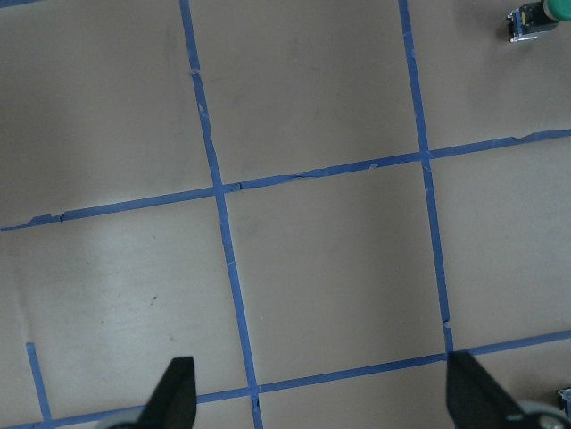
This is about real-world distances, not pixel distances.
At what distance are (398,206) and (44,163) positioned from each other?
0.40 metres

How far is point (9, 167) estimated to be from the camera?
459 mm

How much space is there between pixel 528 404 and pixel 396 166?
0.34 m

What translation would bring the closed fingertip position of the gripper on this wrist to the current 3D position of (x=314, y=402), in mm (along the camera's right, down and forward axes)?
(18, 169, 336)

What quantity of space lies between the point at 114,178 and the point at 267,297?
0.721 ft

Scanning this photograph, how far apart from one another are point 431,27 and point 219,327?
418mm

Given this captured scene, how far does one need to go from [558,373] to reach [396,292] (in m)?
0.23

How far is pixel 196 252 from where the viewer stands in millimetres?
475

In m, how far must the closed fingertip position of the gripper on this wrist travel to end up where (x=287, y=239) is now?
0.32

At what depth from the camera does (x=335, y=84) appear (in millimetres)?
462

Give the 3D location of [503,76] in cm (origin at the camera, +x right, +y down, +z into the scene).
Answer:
(24.2, -15.3, 46.7)

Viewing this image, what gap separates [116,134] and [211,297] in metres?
0.21

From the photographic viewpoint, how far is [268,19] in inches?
17.85

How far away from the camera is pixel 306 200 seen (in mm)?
473

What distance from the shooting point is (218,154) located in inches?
18.32

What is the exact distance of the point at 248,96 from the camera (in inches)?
18.14

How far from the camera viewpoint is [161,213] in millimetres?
470

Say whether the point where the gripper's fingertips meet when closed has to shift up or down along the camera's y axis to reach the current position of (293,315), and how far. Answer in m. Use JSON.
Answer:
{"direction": "down", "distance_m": 0.062}

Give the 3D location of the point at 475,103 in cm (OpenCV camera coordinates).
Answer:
(21.1, -12.3, 46.9)

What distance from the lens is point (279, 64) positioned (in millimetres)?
458

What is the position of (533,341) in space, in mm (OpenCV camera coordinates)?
(293, 157, 497)

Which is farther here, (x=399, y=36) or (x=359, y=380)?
(x=359, y=380)

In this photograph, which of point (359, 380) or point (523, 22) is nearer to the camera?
point (523, 22)

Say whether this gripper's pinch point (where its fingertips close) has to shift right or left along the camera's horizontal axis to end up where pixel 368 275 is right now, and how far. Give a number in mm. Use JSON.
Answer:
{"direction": "right", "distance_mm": 81}
